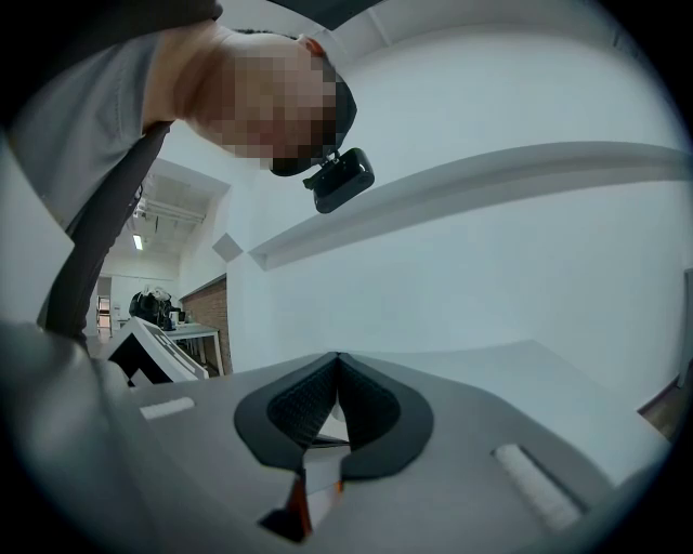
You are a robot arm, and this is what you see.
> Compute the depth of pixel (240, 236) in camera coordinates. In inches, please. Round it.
47 in
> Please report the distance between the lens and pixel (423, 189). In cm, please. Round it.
68 cm
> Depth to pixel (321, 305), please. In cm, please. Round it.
97 cm
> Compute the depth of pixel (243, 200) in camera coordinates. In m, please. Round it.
1.24 m
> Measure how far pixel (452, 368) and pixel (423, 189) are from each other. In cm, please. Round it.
76 cm
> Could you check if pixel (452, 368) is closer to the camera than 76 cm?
yes
